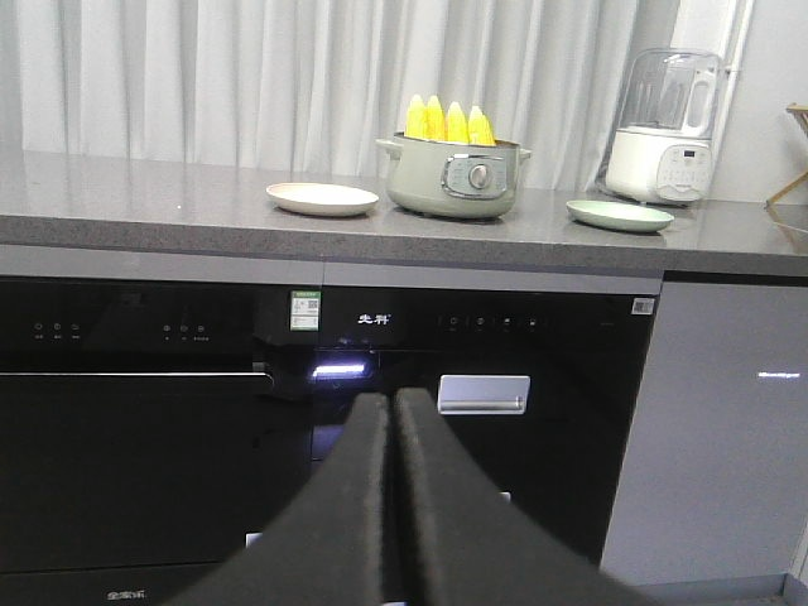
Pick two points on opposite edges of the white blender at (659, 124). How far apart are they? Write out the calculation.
True size ≈ 22.6 cm
Edges: (618, 118), (712, 133)
Apparent size = √((712 − 618)² + (133 − 118)²) = 95 px
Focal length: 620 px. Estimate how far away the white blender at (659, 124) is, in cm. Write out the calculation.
Depth = focal length × true size ÷ apparent size = 620 × 22.6 ÷ 95 = 147.5 cm
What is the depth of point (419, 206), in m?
1.10
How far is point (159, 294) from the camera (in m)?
0.94
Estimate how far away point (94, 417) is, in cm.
96.2
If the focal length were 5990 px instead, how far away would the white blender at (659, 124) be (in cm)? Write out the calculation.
Depth = focal length × true size ÷ apparent size = 5990 × 22.6 ÷ 95 = 1425.0 cm
